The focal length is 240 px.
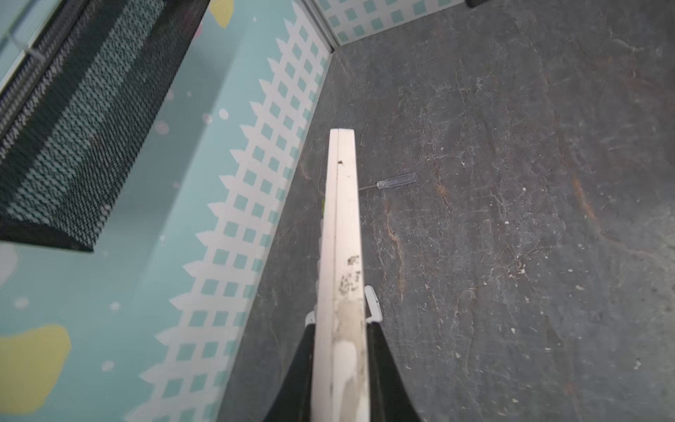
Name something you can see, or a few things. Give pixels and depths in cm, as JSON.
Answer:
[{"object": "white remote", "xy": [341, 219], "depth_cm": 9.4}]

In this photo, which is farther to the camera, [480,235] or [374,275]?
[374,275]

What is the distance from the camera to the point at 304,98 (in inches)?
27.26

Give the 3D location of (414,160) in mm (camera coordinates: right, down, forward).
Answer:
(140, -78, 453)

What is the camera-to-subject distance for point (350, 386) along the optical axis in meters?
0.059

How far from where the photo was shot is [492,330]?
310 mm

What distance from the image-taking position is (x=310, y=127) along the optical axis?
652mm

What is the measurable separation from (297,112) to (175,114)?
31.4cm

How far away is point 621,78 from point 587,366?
36.1cm

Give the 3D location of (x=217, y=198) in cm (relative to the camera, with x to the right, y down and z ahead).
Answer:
(-26.8, -1.0, 50.6)

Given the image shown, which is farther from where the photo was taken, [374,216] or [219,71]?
[219,71]

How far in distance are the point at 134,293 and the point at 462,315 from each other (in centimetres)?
53.1

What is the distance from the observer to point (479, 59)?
0.454 m

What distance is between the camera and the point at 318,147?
60.5cm

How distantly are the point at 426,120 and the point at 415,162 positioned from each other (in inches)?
3.47

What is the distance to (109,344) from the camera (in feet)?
1.256

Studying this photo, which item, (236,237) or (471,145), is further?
(236,237)

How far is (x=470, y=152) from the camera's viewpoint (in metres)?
0.403
